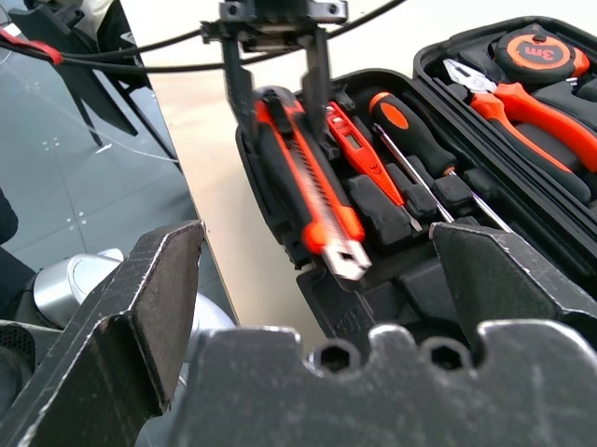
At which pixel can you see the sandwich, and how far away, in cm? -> I don't see the sandwich anywhere in the frame.
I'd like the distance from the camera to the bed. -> There isn't a bed in this view.
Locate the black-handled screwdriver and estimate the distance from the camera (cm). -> x=415, y=140, 24.7 cm
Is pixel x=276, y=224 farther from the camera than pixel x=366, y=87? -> no
